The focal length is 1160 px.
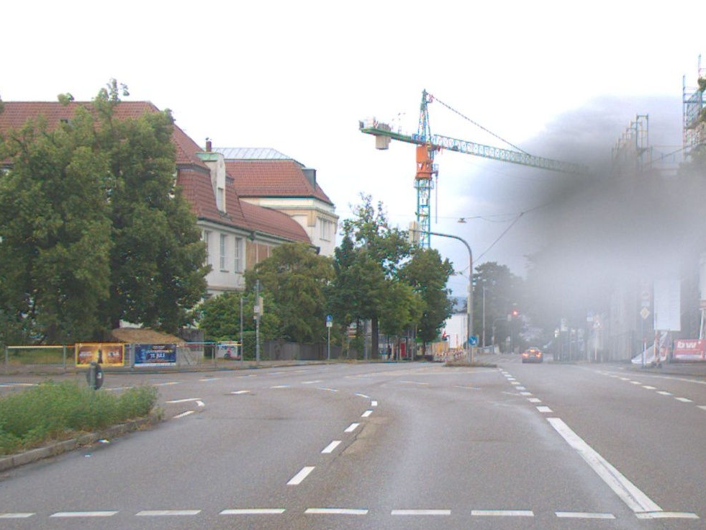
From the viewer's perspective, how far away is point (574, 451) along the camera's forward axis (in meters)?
14.6

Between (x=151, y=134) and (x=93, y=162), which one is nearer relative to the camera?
(x=93, y=162)

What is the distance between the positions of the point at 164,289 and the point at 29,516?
52.3m

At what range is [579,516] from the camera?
9.26 m

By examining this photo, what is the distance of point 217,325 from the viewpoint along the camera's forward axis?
69119 millimetres

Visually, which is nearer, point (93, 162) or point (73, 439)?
point (73, 439)

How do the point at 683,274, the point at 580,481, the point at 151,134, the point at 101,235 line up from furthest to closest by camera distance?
the point at 683,274
the point at 151,134
the point at 101,235
the point at 580,481

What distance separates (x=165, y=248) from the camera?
2395 inches

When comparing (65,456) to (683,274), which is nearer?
(65,456)

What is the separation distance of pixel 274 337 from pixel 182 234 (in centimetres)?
957

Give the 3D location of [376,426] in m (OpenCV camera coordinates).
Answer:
(0.36, 2.41, 18.21)

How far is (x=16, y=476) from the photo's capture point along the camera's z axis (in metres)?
12.8

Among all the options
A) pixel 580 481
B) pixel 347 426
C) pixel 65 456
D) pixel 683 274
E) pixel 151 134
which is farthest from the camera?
pixel 683 274

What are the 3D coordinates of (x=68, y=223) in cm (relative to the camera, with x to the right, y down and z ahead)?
(-1247, -171, 5347)

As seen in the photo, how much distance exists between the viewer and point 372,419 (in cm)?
1973

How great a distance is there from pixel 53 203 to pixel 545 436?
129 feet

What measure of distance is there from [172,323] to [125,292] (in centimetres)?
309

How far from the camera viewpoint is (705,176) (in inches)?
2039

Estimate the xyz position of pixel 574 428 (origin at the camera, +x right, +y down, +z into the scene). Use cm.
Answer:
(348, 246, 1798)

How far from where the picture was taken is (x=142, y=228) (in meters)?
58.8

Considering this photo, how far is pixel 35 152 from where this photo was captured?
169 ft

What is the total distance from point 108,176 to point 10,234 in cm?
1229

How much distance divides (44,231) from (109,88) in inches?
439
